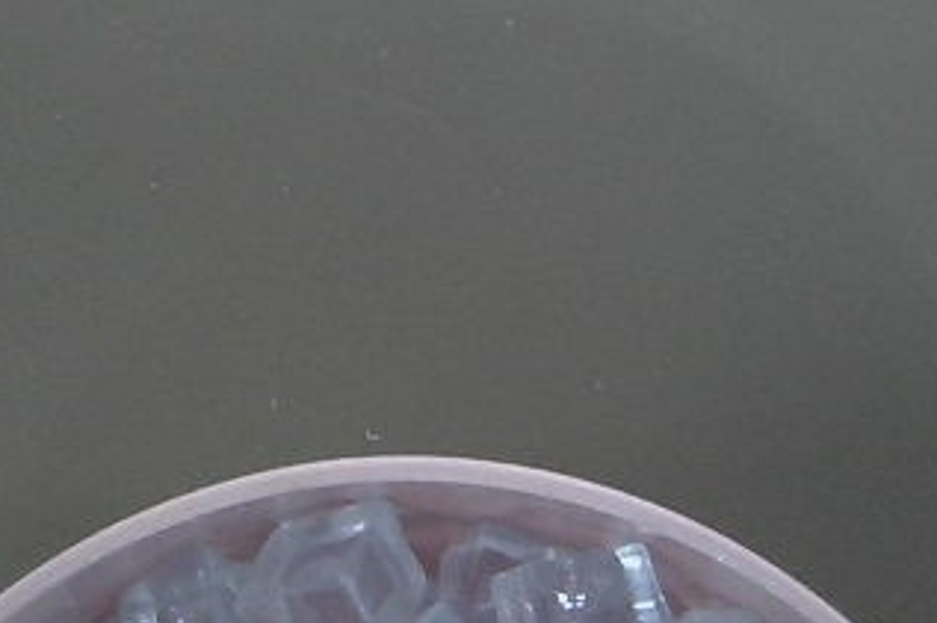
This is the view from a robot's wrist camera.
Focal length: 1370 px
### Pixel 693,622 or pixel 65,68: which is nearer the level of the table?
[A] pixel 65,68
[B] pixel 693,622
A

